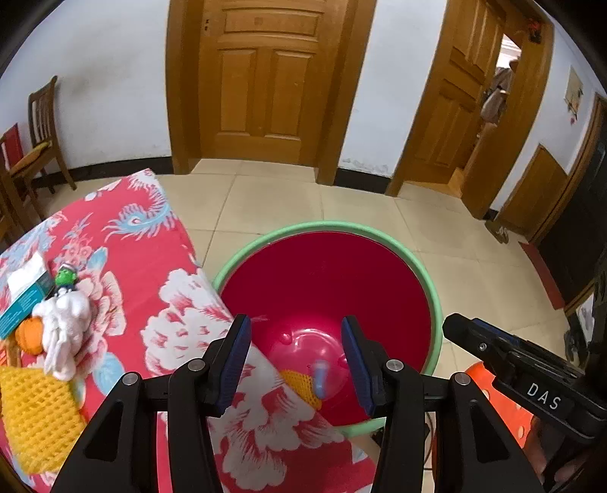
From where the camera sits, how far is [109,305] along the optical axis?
155 millimetres

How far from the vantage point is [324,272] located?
34.5 centimetres

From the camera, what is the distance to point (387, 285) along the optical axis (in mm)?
302

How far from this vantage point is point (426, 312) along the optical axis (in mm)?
231

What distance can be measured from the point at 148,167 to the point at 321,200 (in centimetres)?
113.1

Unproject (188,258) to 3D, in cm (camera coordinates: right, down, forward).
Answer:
(-10.3, -0.2, 20.4)

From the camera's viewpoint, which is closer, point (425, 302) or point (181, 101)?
point (425, 302)

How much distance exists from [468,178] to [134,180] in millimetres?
2324

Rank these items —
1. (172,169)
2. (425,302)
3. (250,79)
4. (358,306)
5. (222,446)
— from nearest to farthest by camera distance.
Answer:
1. (222,446)
2. (425,302)
3. (358,306)
4. (250,79)
5. (172,169)

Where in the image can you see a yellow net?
(299,382)

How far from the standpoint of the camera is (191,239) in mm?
953

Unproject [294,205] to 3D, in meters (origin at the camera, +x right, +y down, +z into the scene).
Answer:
(-0.020, -0.277, 1.184)

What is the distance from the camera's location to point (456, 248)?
118.5 cm

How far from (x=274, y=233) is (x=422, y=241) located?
113.8 centimetres

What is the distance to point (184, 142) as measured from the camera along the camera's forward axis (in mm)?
1143

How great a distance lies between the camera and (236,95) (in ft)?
3.62

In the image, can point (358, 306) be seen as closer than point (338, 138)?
Yes

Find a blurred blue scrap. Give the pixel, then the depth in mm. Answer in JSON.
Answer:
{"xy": [320, 377], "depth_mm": 379}

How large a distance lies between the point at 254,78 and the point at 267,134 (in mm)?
389

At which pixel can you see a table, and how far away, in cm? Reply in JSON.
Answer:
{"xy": [125, 247], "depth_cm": 19.9}

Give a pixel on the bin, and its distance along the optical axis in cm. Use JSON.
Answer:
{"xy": [432, 300], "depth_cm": 22.5}
